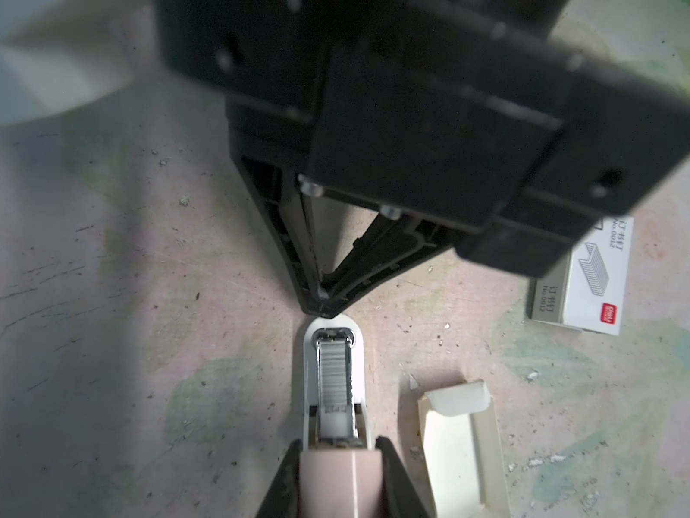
Input: depth of pixel (147, 319)
Output: 12.9 cm
Input: Please determine whether pixel (484, 381) is closer to the camera than pixel (591, 24). Write 1 for yes and 0 for no.
Output: 1
Input: What's the as-the-crow-flies distance from pixel (81, 278) to pixel (147, 319)?
Output: 3.4 cm
Input: Okay, pixel (213, 449) versus pixel (266, 208): which one's closer to the camera?
Output: pixel (266, 208)
Input: From the camera, how far is pixel (81, 278)?
Output: 12.8 cm
Input: What depth would a depth sensor at the camera report for pixel (517, 153)?
Output: 4.5 cm
